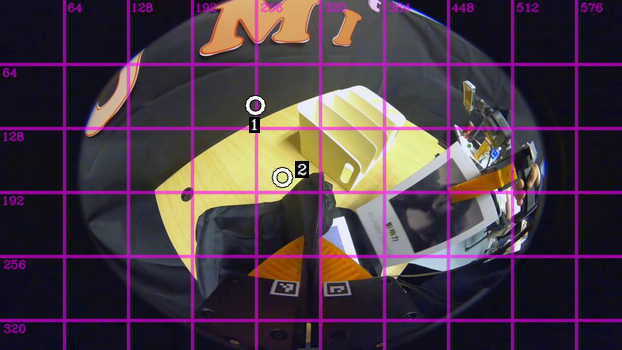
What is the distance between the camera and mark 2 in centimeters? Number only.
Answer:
46.1
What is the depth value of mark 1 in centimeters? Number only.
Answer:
51.1
